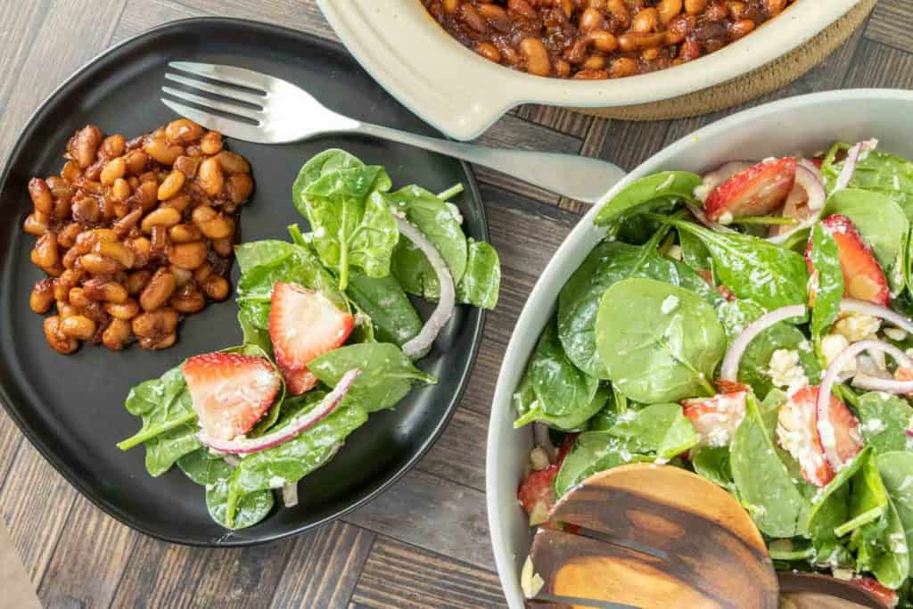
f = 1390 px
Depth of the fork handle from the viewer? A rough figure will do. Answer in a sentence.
I'd say 23 in.
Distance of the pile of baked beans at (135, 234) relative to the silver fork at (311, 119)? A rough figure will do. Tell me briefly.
roughly 4 in
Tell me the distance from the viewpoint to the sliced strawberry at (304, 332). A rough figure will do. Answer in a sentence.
It's about 23 in away.
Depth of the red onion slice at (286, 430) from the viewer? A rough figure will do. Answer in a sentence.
That's 23 in.
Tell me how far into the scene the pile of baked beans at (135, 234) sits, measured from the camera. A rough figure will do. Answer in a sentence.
That's 23 in.
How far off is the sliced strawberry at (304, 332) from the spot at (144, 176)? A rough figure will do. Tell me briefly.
Close to 4 in.
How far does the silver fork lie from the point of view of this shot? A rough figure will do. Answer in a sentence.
It's 24 in away.
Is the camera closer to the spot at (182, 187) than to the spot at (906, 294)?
no
